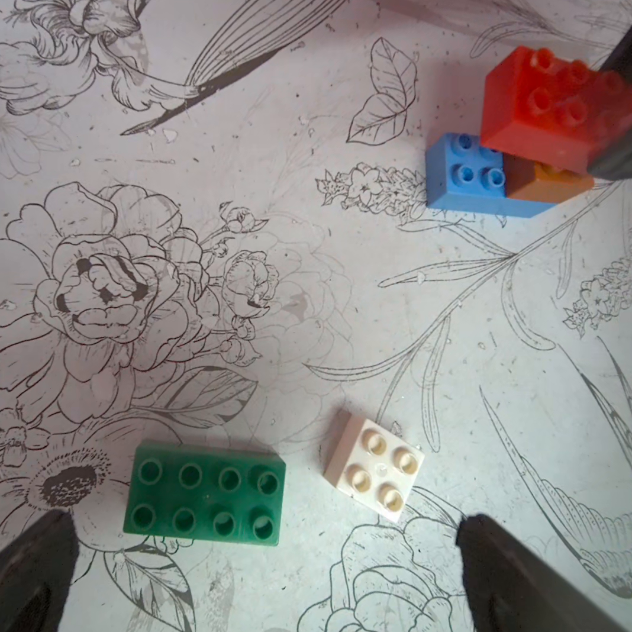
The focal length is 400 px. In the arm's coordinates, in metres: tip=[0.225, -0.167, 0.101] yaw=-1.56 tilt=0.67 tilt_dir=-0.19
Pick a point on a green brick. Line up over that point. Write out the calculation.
Green brick: pixel (206, 500)
Where the gripper would land: (244, 474)
Offset right in the image ≈ -0.016 m
Offset up in the image ≈ -0.010 m
Image right, in the arm's axes = (cos(yaw), sin(yaw)) = (cos(-1.56), sin(-1.56)) = (0.011, -1.000)
Image up, in the arm's axes = (-sin(yaw), cos(yaw)) = (1.000, 0.011)
Move = offset right × image right + offset up × image up = -0.016 × (0.011, -1.000) + (-0.010) × (1.000, 0.011) = (-0.010, 0.016) m
New position = tip + move = (0.225, -0.167) + (-0.010, 0.016) = (0.215, -0.151) m
Length of the move = √((-0.010)² + 0.016²) = 0.019 m
Lined up already (within 0.02 m)? 0.019 < 0.02, so yes
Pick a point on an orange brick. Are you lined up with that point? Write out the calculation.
Orange brick: pixel (548, 184)
Where the gripper would land: (244, 474)
Offset right in the image ≈ 0.144 m
Offset up in the image ≈ 0.122 m
Image right, in the arm's axes = (cos(yaw), sin(yaw)) = (cos(-1.56), sin(-1.56)) = (0.011, -1.000)
Image up, in the arm's axes = (-sin(yaw), cos(yaw)) = (1.000, 0.011)
Move = offset right × image right + offset up × image up = 0.144 × (0.011, -1.000) + 0.122 × (1.000, 0.011) = (0.124, -0.143) m
New position = tip + move = (0.225, -0.167) + (0.124, -0.143) = (0.349, -0.310) m
Length of the move = √(0.124² + (-0.143)²) = 0.189 m
Lined up (within 0.02 m)? 0.189 ≥ 0.02, so no
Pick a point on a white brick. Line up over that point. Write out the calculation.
White brick: pixel (376, 473)
Where the gripper would land: (244, 474)
Offset right in the image ≈ 0.058 m
Offset up in the image ≈ -0.002 m
Image right, in the arm's axes = (cos(yaw), sin(yaw)) = (cos(-1.56), sin(-1.56)) = (0.011, -1.000)
Image up, in the arm's axes = (-sin(yaw), cos(yaw)) = (1.000, 0.011)
Move = offset right × image right + offset up × image up = 0.058 × (0.011, -1.000) + (-0.002) × (1.000, 0.011) = (-0.001, -0.058) m
New position = tip + move = (0.225, -0.167) + (-0.001, -0.058) = (0.224, -0.225) m
Length of the move = √((-0.001)² + (-0.058)²) = 0.058 m
Lined up already (within 0.02 m)? 0.058 ≥ 0.02, so no
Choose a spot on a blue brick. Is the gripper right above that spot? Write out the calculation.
Blue brick: pixel (466, 174)
Where the gripper would land: (244, 474)
Offset right in the image ≈ 0.111 m
Offset up in the image ≈ 0.133 m
Image right, in the arm's axes = (cos(yaw), sin(yaw)) = (cos(-1.56), sin(-1.56)) = (0.011, -1.000)
Image up, in the arm's axes = (-sin(yaw), cos(yaw)) = (1.000, 0.011)
Move = offset right × image right + offset up × image up = 0.111 × (0.011, -1.000) + 0.133 × (1.000, 0.011) = (0.134, -0.110) m
New position = tip + move = (0.225, -0.167) + (0.134, -0.110) = (0.359, -0.277) m
Length of the move = √(0.134² + (-0.110)²) = 0.173 m
Lined up (within 0.02 m)? 0.173 ≥ 0.02, so no
